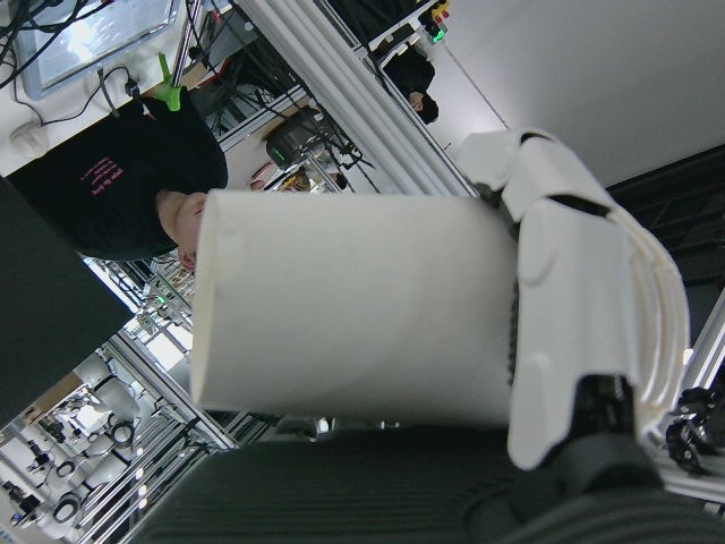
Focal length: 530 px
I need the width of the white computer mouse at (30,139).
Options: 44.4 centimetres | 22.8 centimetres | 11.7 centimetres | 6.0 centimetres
6.0 centimetres

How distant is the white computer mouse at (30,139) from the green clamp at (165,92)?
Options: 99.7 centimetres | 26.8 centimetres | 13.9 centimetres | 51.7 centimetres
26.8 centimetres

